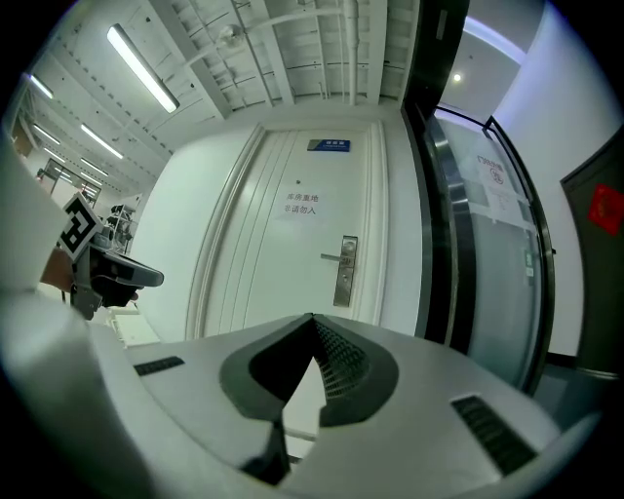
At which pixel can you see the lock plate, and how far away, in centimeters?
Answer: (345, 269), 68.7 cm
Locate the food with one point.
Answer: I can't find the food in this picture.
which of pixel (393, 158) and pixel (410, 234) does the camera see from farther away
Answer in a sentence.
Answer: Comparing pixel (410, 234) and pixel (393, 158), the more distant object is pixel (393, 158).
